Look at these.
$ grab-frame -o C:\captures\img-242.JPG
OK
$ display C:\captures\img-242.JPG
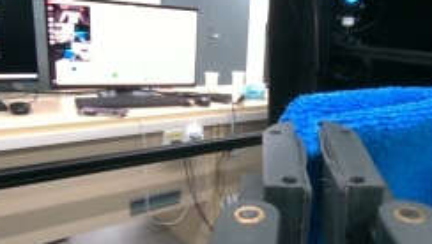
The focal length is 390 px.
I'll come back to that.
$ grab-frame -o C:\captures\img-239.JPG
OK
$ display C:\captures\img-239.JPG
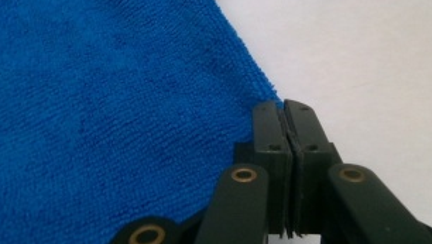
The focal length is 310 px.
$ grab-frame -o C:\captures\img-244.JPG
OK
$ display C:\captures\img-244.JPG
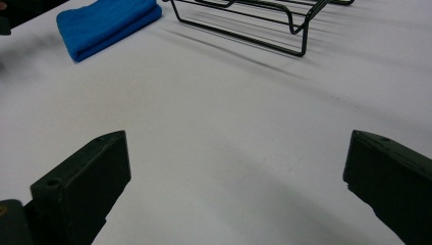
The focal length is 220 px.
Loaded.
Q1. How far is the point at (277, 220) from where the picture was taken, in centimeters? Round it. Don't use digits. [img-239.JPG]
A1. eight centimetres

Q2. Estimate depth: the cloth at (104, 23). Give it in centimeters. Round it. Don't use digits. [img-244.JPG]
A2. thirty-four centimetres

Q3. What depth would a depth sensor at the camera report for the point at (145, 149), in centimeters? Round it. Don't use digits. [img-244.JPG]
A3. nineteen centimetres

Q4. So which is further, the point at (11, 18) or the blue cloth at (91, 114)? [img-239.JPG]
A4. the point at (11, 18)

